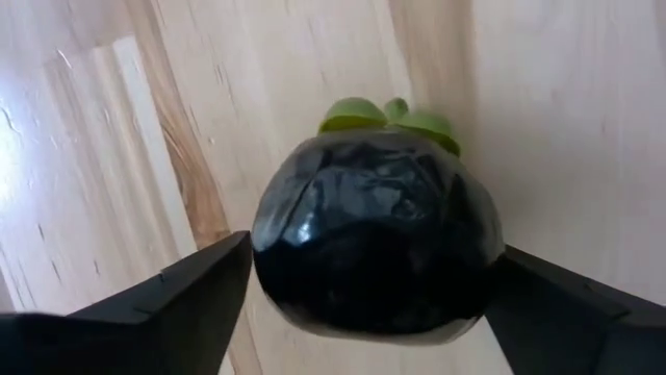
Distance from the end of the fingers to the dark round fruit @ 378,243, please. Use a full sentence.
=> From the fingertips, the distance to the dark round fruit @ 378,243 comes to 1.6in.
